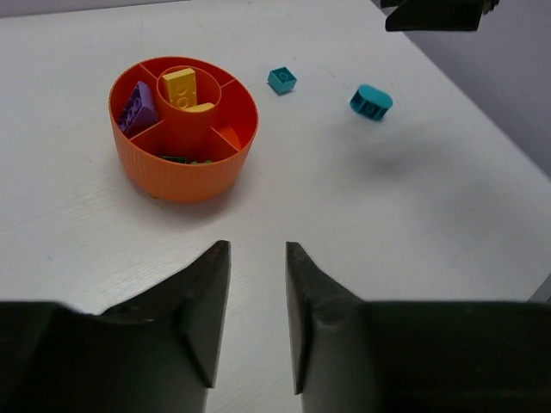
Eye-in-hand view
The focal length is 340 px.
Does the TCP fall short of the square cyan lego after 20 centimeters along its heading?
Yes
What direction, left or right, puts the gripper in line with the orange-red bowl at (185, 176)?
Left
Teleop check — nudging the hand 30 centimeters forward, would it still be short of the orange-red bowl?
No
